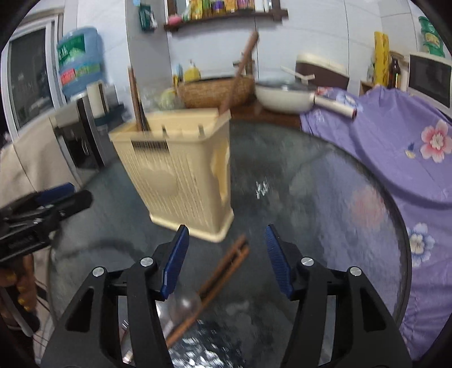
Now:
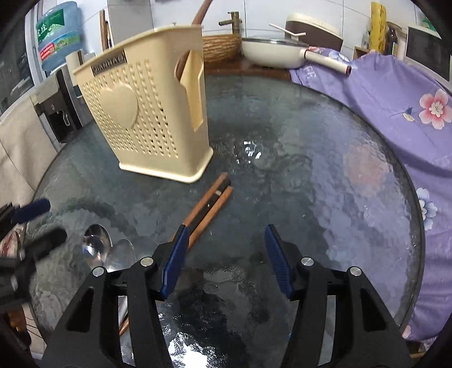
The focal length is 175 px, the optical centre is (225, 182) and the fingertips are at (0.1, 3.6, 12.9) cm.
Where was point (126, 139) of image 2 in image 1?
[161, 202]
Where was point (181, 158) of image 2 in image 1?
[210, 223]
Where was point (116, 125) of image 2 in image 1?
[153, 191]
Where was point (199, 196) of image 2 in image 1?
[223, 253]
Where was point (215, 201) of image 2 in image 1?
[237, 259]
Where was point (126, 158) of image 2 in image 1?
[158, 213]
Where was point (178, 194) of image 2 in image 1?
[205, 250]
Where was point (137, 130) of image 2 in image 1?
[174, 200]
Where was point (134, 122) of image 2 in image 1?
[171, 195]
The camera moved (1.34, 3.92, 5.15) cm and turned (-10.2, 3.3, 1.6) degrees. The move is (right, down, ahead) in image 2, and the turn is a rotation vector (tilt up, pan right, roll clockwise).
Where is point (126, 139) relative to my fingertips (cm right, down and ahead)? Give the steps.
In image 1: (161, 202)
Lens distortion: too large to triangulate
Depth by eye ≈ 17.3 cm
Right of the camera ≈ -11.5 cm
Down from the camera ≈ -5.0 cm
Offset = (right, down, depth) − fingertips = (-11.5, -5.0, 17.3) − (0.1, 3.6, 12.9) = (-11.6, -8.6, 4.4) cm
Between the fingers? no
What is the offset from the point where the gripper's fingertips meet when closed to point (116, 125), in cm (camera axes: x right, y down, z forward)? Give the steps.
In image 1: (153, 191)
Lens distortion: too large to triangulate
Depth by eye ≈ 15.8 cm
Right of the camera ≈ -12.1 cm
Down from the camera ≈ -6.3 cm
Offset = (right, down, depth) − fingertips = (-12.1, -6.3, 15.8) − (0.1, 3.6, 12.9) = (-12.2, -9.9, 2.9) cm
Between the fingers? no
